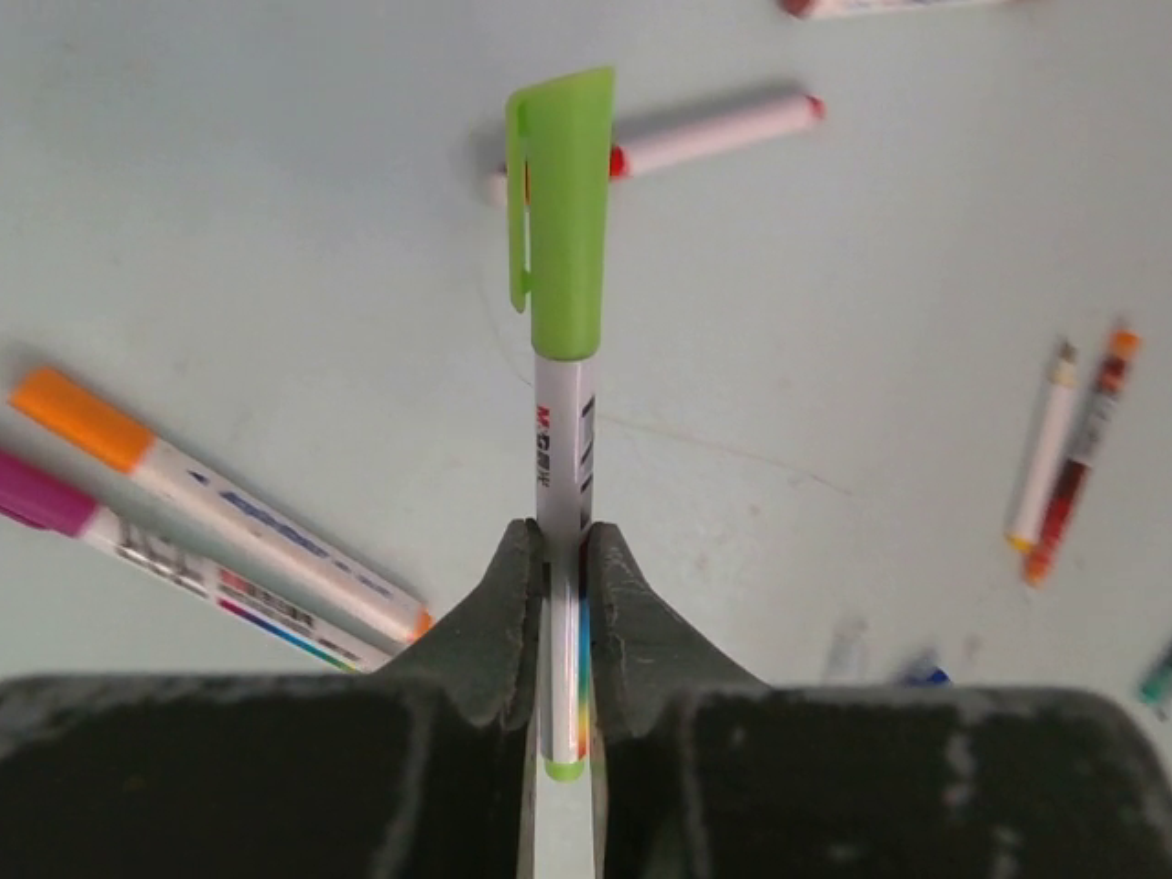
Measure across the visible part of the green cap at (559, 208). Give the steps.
True size: about 3.9 cm
Edges: (559, 79), (559, 359)
Size in pixels = 359 - 79 = 280 px
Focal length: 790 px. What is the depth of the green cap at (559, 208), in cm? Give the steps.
Distance = focal length * true size / size in pixels = 790 * 3.9 / 280 = 11.0 cm
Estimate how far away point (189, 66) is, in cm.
18.5
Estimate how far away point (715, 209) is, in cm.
24.7
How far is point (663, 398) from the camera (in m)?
0.26
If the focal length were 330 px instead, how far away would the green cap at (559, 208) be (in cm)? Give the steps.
Distance = focal length * true size / size in pixels = 330 * 3.9 / 280 = 4.6 cm
